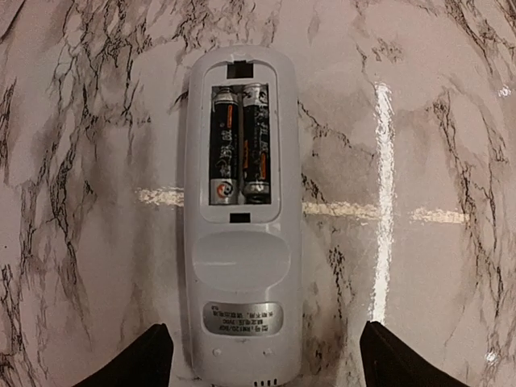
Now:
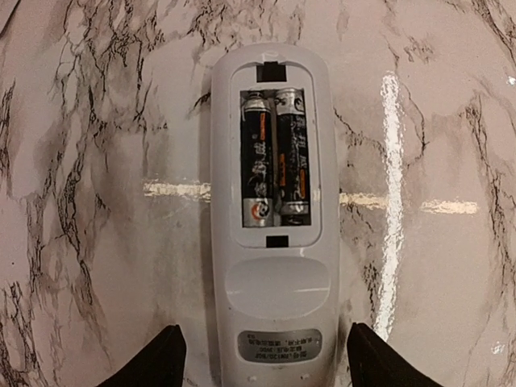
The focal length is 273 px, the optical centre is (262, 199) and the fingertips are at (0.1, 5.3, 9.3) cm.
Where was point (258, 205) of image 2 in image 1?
[223, 184]
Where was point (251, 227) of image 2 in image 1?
[217, 205]
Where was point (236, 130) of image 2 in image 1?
[207, 120]
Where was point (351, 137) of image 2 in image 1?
[316, 129]
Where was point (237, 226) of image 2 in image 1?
[204, 203]
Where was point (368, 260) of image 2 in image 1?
[333, 245]
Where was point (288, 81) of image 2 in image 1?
[254, 77]
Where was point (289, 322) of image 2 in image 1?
[250, 294]
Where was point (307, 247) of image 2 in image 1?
[267, 223]
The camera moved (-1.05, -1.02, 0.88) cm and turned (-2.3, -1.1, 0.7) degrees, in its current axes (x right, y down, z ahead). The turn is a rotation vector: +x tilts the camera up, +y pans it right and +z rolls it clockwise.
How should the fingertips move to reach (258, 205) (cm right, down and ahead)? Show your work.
In image 1: (223, 184)
Lens distortion: small
Without the rotation = (223, 184) rotated by (2.3, 1.1, -0.7) degrees = (228, 173)
Disparity in y = 173 - 205 = -32 px
Pixels from centre = 173 - 199 = -26 px
Depth = (focal length × move down - pixels from centre × move ahead) / disparity = (273 × (-1.02) - (-26) × 0.88) / (-32) = (-278.46 - (-22.88)) / (-32) = -255.58 / (-32) = 8.0 cm
Right of the camera = (x - centre x) × depth / focal length = (258 - 262) × 8.0 / 273 = -0.1 cm
Down from the camera = (y - centre y) × depth / focal length = (205 - 199) × 8.0 / 273 = 0.2 cm
Offset = (right, down, depth) - fingertips = (-0.1, 0.2, 8.0) - (0.1, 5.3, 9.3) = (-0.2, -5.1, -1.3) cm
Is that point where the fingertips would close? no
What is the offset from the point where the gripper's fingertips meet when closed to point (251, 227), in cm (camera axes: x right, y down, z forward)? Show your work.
In image 1: (217, 205)
Lens distortion: small
Without the rotation = (217, 205) rotated by (2.3, 1.1, -0.7) degrees = (222, 195)
Disparity in y = 195 - 227 = -32 px
Pixels from centre = 195 - 199 = -4 px
Depth = (focal length × move down - pixels from centre × move ahead) / disparity = (273 × (-1.02) - (-4) × 0.88) / (-32) = (-278.46 - (-3.52)) / (-32) = -274.94 / (-32) = 8.6 cm
Right of the camera = (x - centre x) × depth / focal length = (251 - 262) × 8.6 / 273 = -0.3 cm
Down from the camera = (y - centre y) × depth / focal length = (227 - 199) × 8.6 / 273 = 0.9 cm
Offset = (right, down, depth) - fingertips = (-0.3, 0.9, 8.6) - (0.1, 5.3, 9.3) = (-0.4, -4.4, -0.7) cm
Is that point where the fingertips would close? no
